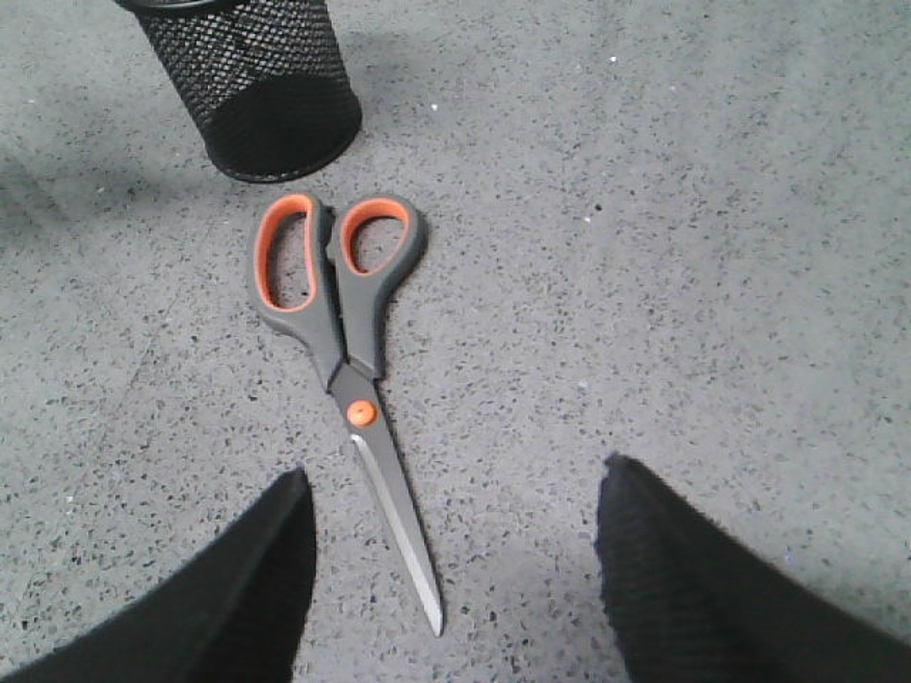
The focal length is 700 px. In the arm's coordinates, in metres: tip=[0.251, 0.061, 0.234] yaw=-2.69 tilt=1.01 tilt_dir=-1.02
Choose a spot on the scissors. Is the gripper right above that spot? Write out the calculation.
Scissors: at (339, 320)
Spot straight below the gripper: (534, 662)
Gap right in the picture ≈ -0.066 m
Gap up in the picture ≈ 0.129 m
Picture right, in the arm's axes = (cos(yaw), sin(yaw)) = (cos(-2.69), sin(-2.69)) = (-0.900, -0.436)
Picture up, in the arm's axes = (-sin(yaw), cos(yaw)) = (0.436, -0.900)
Move = gap right * picture right + gap up * picture up = -0.066 * (-0.900, -0.436) + 0.129 * (0.436, -0.900) = (0.116, -0.087) m
New position = tip + move = (0.251, 0.061) + (0.116, -0.087) = (0.367, -0.026) m
Distance to move = sqrt(0.116^2 + (-0.087)^2) = 0.145 m
Lined up (within 0.02 m)? 0.145 >= 0.02, so no
